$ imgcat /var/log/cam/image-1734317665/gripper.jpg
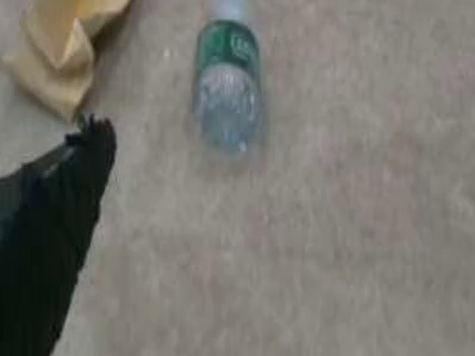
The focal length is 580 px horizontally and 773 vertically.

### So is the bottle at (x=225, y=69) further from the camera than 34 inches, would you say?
no

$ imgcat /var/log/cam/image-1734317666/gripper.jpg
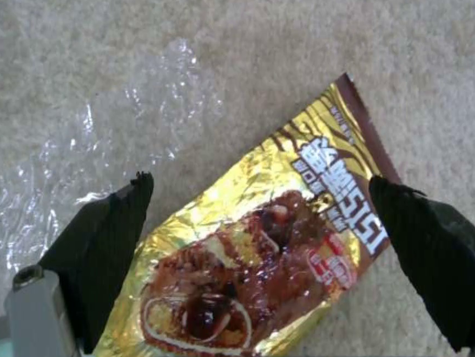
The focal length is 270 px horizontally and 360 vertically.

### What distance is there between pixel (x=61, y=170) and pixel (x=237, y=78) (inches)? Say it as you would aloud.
four inches

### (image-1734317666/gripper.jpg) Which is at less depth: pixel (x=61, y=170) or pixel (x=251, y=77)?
pixel (x=61, y=170)

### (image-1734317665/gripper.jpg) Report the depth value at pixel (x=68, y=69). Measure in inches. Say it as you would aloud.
twenty inches

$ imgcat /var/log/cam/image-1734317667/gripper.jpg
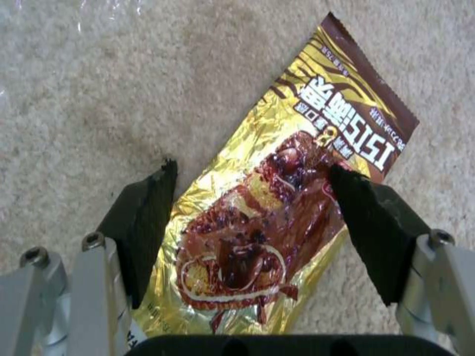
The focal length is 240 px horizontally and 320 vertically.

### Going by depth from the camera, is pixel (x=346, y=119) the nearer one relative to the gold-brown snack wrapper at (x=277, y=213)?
no

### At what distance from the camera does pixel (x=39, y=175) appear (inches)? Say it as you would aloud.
five inches

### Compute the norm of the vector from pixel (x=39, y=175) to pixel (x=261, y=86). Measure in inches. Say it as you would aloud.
five inches

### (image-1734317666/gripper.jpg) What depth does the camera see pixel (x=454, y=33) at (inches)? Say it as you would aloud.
eight inches

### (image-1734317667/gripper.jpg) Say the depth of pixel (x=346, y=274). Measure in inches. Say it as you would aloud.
five inches

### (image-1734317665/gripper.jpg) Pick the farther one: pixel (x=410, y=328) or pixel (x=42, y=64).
pixel (x=42, y=64)

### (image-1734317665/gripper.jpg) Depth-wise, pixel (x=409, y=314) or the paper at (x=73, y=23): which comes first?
pixel (x=409, y=314)

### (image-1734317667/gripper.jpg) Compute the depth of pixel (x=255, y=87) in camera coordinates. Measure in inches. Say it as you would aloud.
six inches

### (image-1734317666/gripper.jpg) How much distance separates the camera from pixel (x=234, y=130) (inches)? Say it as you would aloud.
seven inches

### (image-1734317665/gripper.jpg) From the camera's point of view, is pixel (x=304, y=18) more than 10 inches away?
yes

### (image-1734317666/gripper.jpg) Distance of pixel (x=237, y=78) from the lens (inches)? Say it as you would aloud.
seven inches

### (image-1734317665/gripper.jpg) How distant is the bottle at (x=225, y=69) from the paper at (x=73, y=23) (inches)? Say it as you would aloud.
six inches

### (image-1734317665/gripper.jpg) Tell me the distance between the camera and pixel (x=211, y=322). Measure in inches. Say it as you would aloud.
sixteen inches

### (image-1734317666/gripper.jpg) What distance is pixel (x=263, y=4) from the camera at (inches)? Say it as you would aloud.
seven inches

